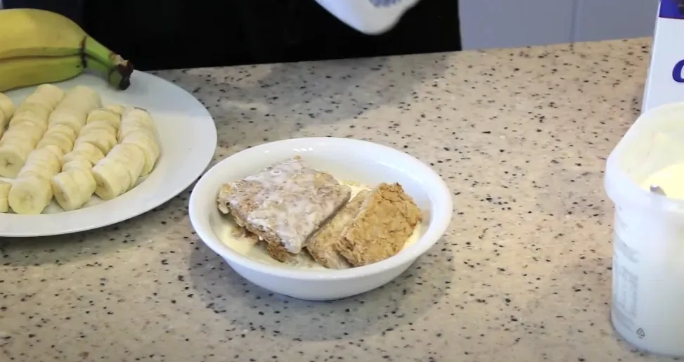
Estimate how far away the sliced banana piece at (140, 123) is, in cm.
85.6
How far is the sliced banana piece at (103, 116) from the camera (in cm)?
86.6
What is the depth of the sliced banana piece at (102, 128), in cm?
84.6
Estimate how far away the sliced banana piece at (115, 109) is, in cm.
89.2
